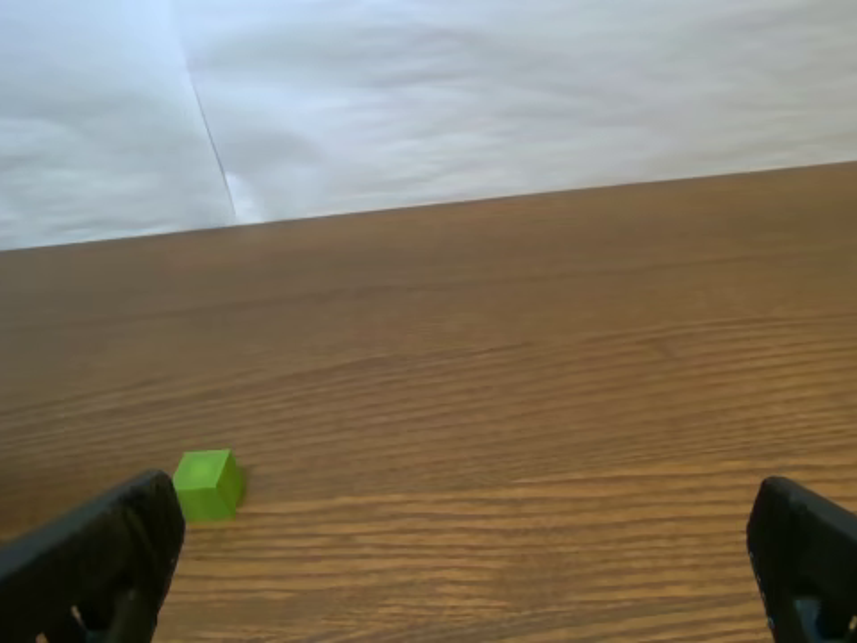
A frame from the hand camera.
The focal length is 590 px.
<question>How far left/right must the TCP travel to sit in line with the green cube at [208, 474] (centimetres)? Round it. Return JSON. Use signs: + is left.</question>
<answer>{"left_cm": 14}</answer>
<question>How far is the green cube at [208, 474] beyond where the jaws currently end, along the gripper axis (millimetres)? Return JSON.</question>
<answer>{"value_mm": 132}</answer>
